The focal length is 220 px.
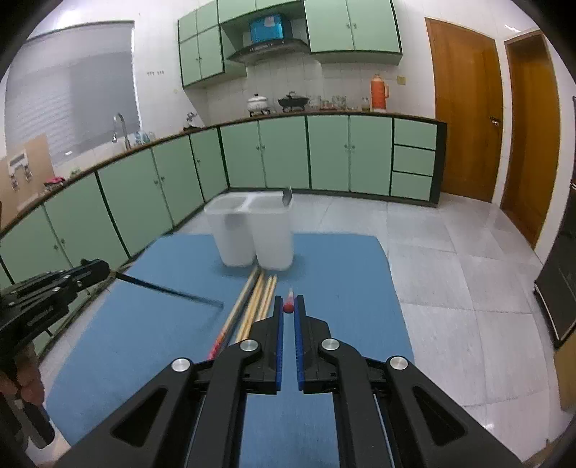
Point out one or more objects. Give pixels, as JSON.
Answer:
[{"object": "black chopstick", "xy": [169, 290]}]

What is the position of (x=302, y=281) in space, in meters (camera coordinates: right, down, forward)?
(0.025, 0.061, 0.370)

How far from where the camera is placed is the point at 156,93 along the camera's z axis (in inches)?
63.04

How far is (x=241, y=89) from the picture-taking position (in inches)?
83.65

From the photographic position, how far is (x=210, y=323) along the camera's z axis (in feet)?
1.010

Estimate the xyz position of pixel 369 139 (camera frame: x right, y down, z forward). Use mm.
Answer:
(662, -853, 1557)

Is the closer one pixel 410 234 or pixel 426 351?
pixel 426 351

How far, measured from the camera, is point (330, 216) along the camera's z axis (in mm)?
1640

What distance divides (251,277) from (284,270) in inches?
2.38

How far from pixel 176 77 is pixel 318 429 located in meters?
2.940

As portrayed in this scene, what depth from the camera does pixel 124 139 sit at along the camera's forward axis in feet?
4.666

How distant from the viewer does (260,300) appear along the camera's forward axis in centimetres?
34.1

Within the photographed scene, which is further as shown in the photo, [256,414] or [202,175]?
[202,175]

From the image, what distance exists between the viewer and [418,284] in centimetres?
96.8

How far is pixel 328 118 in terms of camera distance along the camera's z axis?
5.179 ft

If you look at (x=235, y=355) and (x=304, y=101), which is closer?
(x=235, y=355)

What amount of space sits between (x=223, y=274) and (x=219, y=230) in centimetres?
8.8

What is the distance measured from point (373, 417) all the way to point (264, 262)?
0.363 m
